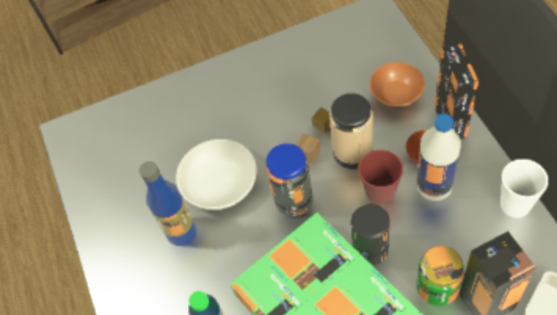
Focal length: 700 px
[request] What's the spatial distance between the cup at pixel <380, 174> and pixel <324, 262>? Answer in metres.
[reply] 0.23
[request] What's the depth of the cup at pixel <380, 174> in this frame? Answer in metres.
[reply] 1.34
[request] If you measured straight from the box at pixel <495, 278> to pixel <178, 27> with a ruler, what would you get? Answer in metres.
[reply] 2.00
[request] Is the camera more than 0.67 m away from pixel <182, 220>? (Y/N)
[reply] Y
[request] I want to know how far the bottle at pixel <168, 206> is from pixel <182, 220>. Answer in metres.
[reply] 0.06
[request] Which is further into the scene, the bottle at pixel <168, 206> or the box at pixel <495, 278>?
[reply] bottle
